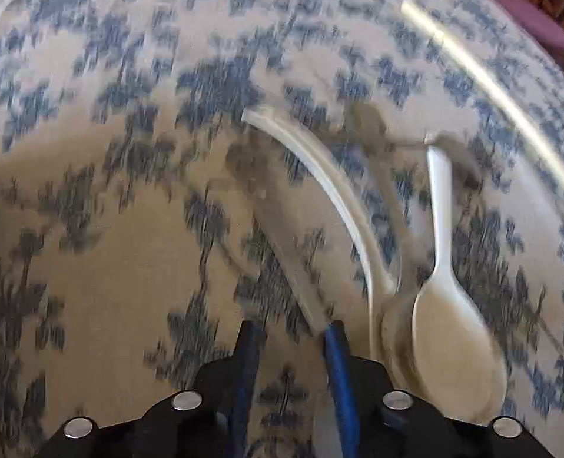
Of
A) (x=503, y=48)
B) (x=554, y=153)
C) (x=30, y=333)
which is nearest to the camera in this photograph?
(x=30, y=333)

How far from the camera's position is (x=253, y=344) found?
10.3 cm

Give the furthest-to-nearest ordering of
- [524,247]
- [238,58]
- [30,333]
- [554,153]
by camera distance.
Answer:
[554,153] > [238,58] > [524,247] > [30,333]

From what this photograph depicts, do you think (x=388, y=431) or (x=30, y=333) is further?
(x=30, y=333)

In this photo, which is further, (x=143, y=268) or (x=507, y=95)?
(x=507, y=95)

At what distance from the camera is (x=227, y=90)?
18.8 centimetres

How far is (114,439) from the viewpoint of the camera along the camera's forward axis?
0.067 metres

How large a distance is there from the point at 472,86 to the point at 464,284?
177 millimetres

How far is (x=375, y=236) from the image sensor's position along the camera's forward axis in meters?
0.158

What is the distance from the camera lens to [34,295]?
0.120 metres

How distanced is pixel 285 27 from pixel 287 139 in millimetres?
120

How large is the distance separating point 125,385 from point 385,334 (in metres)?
0.098

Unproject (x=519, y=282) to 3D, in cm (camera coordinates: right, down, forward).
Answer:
(12.5, 2.7, 16.0)

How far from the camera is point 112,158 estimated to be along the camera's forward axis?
0.156 metres

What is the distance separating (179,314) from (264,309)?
0.032 m

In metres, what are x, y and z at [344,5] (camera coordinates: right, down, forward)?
(0.052, -0.194, 0.267)

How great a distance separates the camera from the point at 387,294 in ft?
0.456

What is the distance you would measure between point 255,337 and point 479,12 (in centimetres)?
47.2

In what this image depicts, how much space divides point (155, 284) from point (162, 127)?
82mm

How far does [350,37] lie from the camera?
0.786ft

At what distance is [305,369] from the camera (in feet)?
0.413

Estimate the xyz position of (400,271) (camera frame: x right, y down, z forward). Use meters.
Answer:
(0.051, 0.018, 0.151)

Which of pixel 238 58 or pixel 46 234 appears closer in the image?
pixel 46 234
